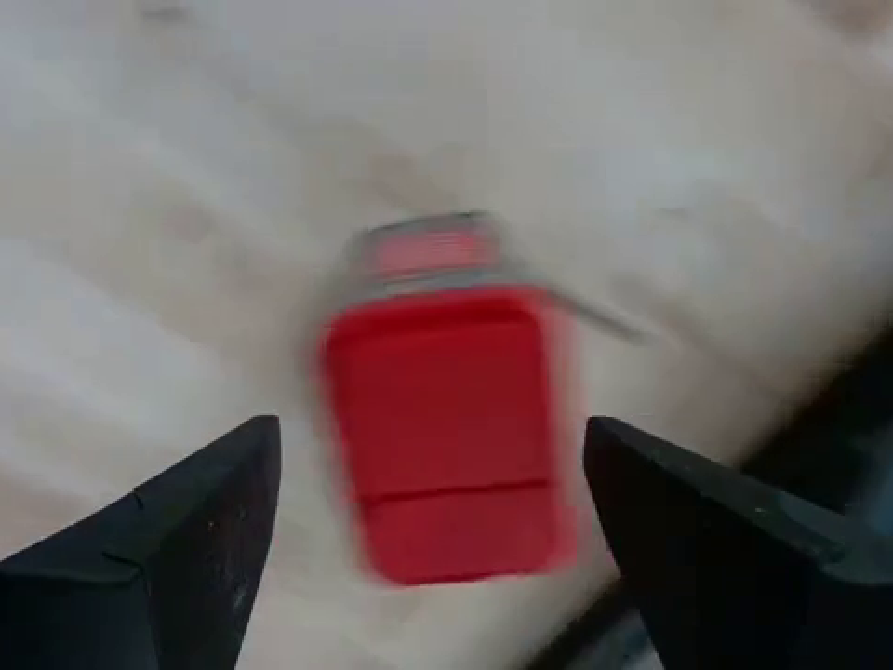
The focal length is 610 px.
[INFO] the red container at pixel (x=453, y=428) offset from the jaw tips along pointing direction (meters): 0.009
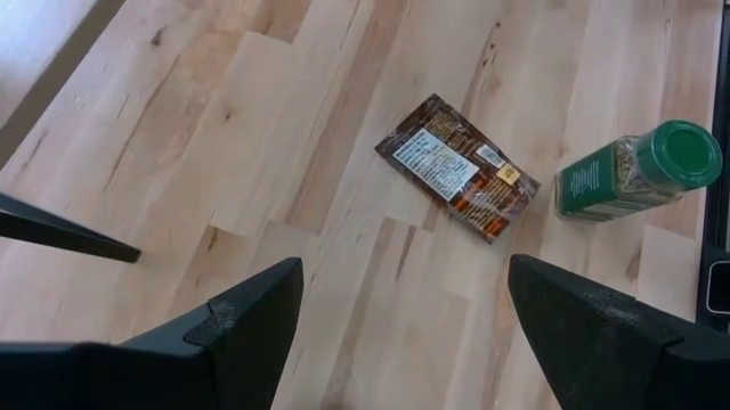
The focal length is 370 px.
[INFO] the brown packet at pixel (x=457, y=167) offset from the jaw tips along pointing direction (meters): 0.207
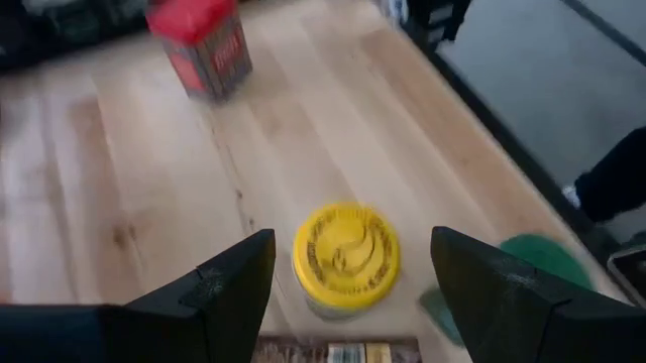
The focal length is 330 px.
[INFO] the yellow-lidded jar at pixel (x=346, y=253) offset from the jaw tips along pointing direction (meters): 0.038
